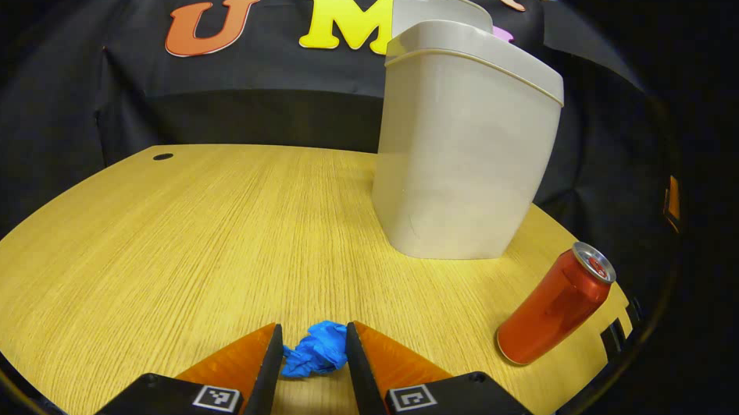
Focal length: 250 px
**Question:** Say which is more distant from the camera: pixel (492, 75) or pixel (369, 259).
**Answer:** pixel (369, 259)

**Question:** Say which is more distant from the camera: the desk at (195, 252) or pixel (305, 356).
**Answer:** desk at (195, 252)

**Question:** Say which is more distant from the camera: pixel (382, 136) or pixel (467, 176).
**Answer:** pixel (382, 136)

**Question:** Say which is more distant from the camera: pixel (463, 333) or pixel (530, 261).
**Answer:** pixel (530, 261)

